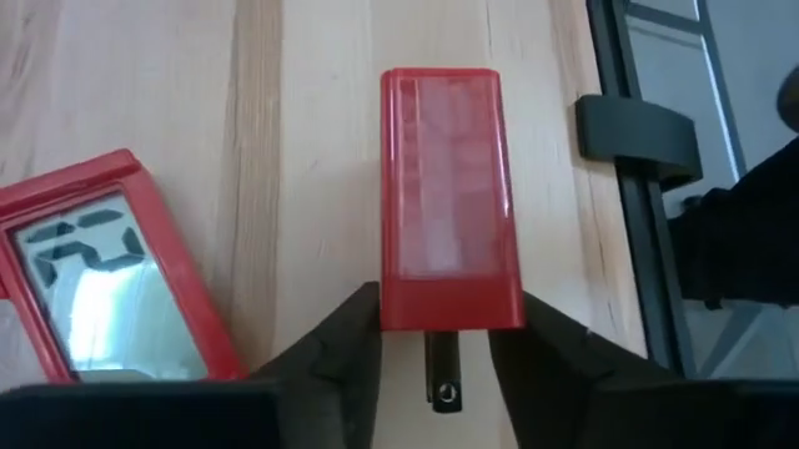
Moving the red clock only sideways to close the gap with the red charger, does it go right or left?

Right

If a vertical line is drawn on the image halfway between the red clock and the red charger, is the red clock to its right or left?

Left

